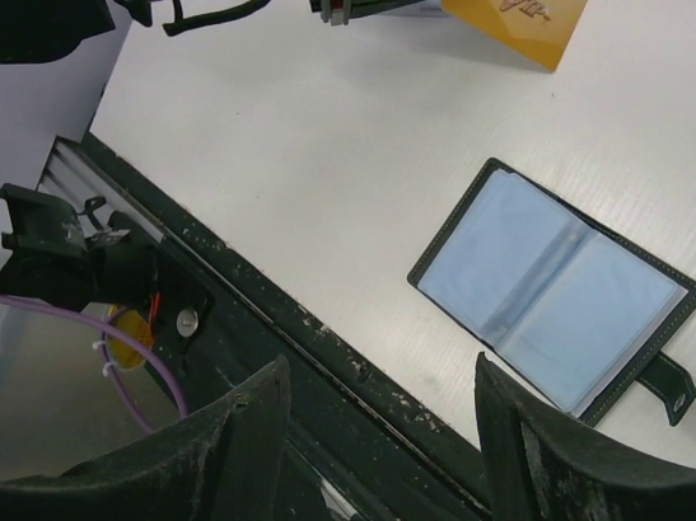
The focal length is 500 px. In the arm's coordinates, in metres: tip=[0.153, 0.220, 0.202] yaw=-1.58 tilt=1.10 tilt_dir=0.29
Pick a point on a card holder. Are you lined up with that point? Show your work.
Card holder: pixel (578, 308)
Going straight down, the gripper lands at: (541, 375)
Gap right in the picture ≈ 0.024 m
Gap up in the picture ≈ 0.039 m
Picture right, in the arm's axes = (cos(yaw), sin(yaw)) = (cos(-1.58), sin(-1.58)) = (-0.009, -1.000)
Picture up, in the arm's axes = (-sin(yaw), cos(yaw)) = (1.000, -0.009)
Move = gap right × picture right + gap up × picture up = 0.024 × (-0.009, -1.000) + 0.039 × (1.000, -0.009) = (0.039, -0.024) m
Goal = tip + move = (0.153, 0.220) + (0.039, -0.024) = (0.192, 0.196) m
Distance to move = √(0.039² + (-0.024)²) = 0.046 m
Lined up (within 0.02 m)? 0.046 ≥ 0.02, so no
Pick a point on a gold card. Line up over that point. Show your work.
Gold card: pixel (538, 28)
Going straight down, the gripper lands at: (541, 375)
Gap right in the picture ≈ 0.013 m
Gap up in the picture ≈ 0.219 m
Picture right, in the arm's axes = (cos(yaw), sin(yaw)) = (cos(-1.58), sin(-1.58)) = (-0.009, -1.000)
Picture up, in the arm's axes = (-sin(yaw), cos(yaw)) = (1.000, -0.009)
Move = gap right × picture right + gap up × picture up = 0.013 × (-0.009, -1.000) + 0.219 × (1.000, -0.009) = (0.219, -0.015) m
Goal = tip + move = (0.153, 0.220) + (0.219, -0.015) = (0.372, 0.205) m
Distance to move = √(0.219² + (-0.015)²) = 0.220 m
Lined up before moving (within 0.02 m)? 0.220 ≥ 0.02, so no
